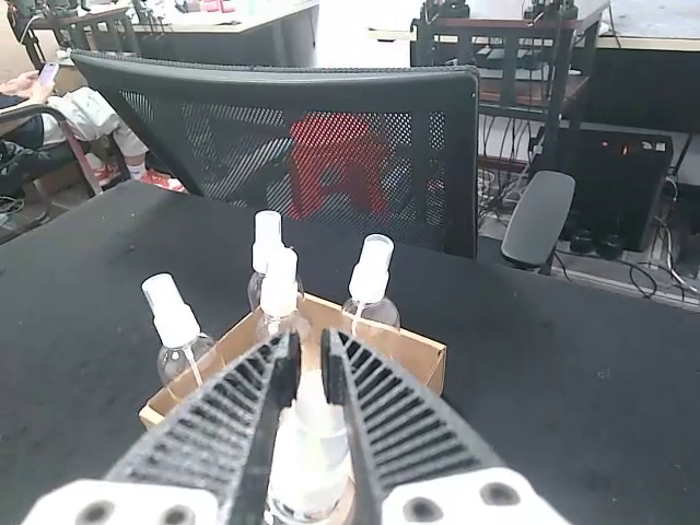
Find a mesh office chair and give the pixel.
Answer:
(328, 120)

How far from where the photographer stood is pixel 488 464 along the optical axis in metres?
0.084

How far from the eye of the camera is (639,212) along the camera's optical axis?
4.282 feet

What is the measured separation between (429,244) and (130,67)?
37.8 centimetres

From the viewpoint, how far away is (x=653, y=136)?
122.4 cm

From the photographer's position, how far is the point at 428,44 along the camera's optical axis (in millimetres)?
1121

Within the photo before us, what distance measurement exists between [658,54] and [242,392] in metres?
1.430

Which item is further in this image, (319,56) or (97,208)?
(319,56)

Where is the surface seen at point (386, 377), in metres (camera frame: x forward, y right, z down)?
(0.106, 0.009, 0.026)

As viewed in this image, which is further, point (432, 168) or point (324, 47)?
point (324, 47)

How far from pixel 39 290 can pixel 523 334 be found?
46.9 centimetres

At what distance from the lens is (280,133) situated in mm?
514

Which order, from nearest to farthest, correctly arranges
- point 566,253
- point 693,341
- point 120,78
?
point 693,341 → point 120,78 → point 566,253

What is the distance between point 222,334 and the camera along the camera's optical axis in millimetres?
440

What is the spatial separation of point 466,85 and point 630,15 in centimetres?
115.2

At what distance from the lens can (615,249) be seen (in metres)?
1.349

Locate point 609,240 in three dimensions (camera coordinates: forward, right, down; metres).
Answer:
(1.372, 0.734, -0.047)

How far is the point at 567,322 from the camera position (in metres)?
0.405
